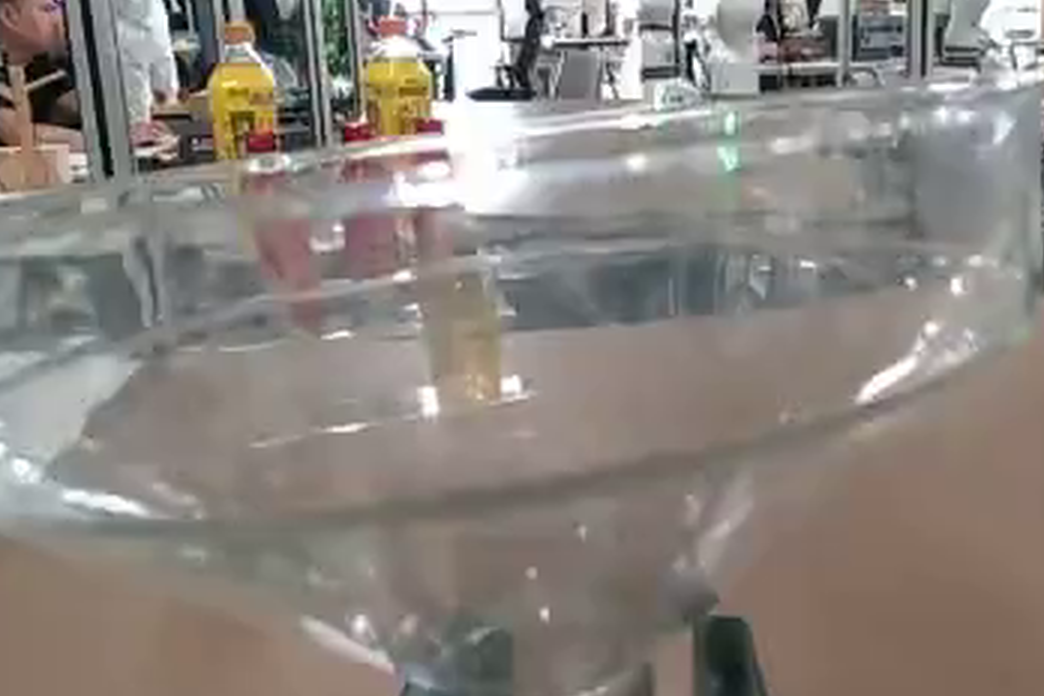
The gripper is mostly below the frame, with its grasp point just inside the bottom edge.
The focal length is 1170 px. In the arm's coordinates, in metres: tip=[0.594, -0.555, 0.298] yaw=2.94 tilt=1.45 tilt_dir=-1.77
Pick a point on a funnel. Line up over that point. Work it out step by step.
Funnel: at (445, 367)
Spot straight below the gripper: (600, 673)
Gap right in the picture ≈ -0.009 m
Gap up in the picture ≈ -0.030 m (measured parallel to the ground, though from here the point appears above the landing spot)
Picture right, in the arm's axes = (cos(yaw), sin(yaw)) = (cos(2.94), sin(2.94)) = (-0.980, 0.200)
Picture up, in the arm's axes = (-sin(yaw), cos(yaw)) = (-0.200, -0.980)
Move = gap right · picture right + gap up · picture up = -0.009 · (-0.980, 0.200) + (-0.030) · (-0.200, -0.980) = (0.015, 0.028) m
New position = tip + move = (0.594, -0.555) + (0.015, 0.028) = (0.609, -0.527) m
Distance to move = √(0.015² + 0.028²) = 0.032 m
Lined up to begin with (within 0.02 m)? 0.032 ≥ 0.02, so no
